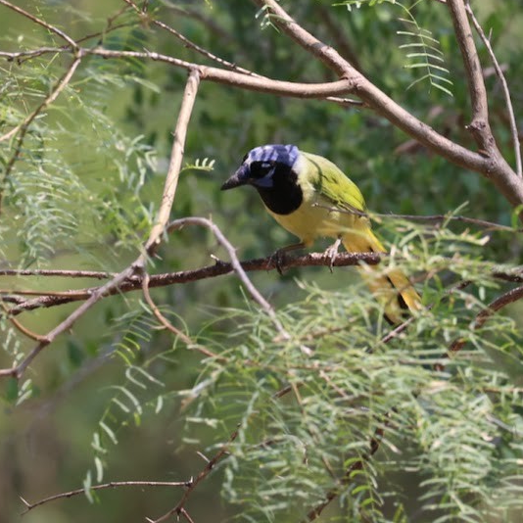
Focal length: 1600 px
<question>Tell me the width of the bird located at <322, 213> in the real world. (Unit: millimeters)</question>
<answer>~90 mm</answer>
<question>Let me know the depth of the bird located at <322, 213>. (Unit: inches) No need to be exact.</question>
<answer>~54 in</answer>
